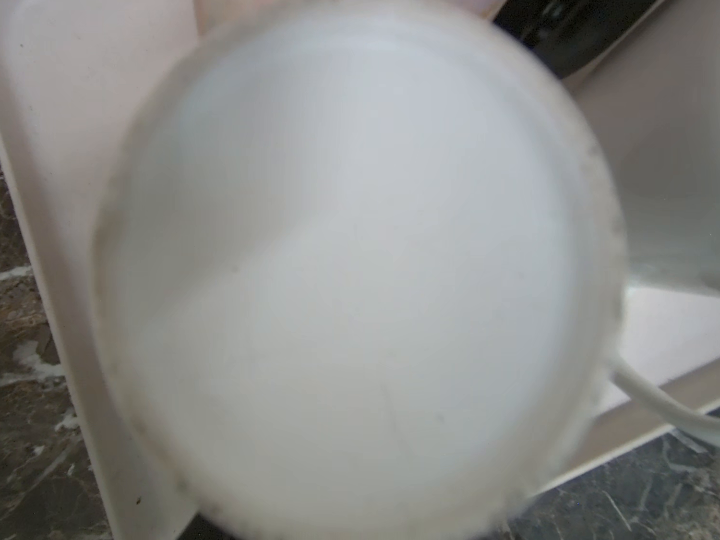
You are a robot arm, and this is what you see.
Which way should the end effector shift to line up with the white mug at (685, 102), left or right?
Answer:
right
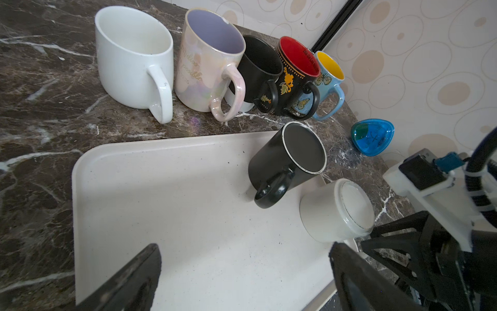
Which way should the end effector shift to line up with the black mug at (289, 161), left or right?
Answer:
right
